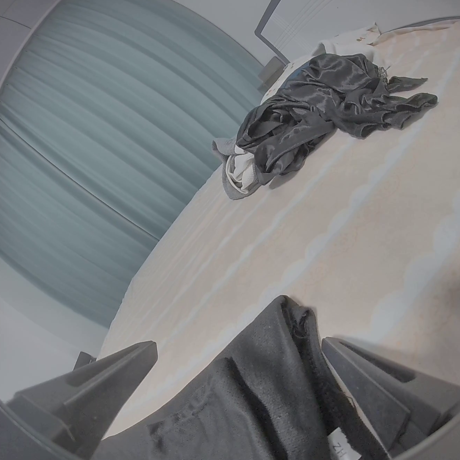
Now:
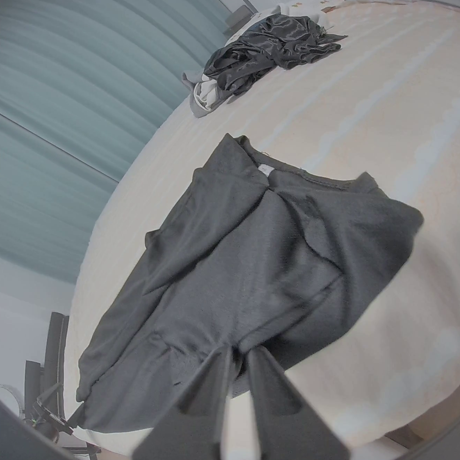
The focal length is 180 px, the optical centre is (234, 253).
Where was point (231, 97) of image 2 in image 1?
[276, 178]
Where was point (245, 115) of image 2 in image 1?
[303, 231]
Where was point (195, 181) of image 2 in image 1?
[214, 390]
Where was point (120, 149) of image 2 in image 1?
[160, 207]
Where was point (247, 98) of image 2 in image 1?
[301, 187]
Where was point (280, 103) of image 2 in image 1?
[373, 225]
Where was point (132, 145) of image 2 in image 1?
[172, 204]
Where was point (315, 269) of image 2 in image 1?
out of view
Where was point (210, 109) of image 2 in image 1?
[247, 192]
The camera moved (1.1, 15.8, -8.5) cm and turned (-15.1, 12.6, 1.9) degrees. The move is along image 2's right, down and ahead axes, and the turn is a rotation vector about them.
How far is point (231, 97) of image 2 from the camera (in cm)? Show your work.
In image 1: (276, 178)
Lens distortion: too large to triangulate
Estimated depth ≈ 33.4 cm
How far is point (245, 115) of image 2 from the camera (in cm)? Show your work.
In image 1: (303, 231)
Lens distortion: too large to triangulate
Estimated depth ≈ 25.1 cm
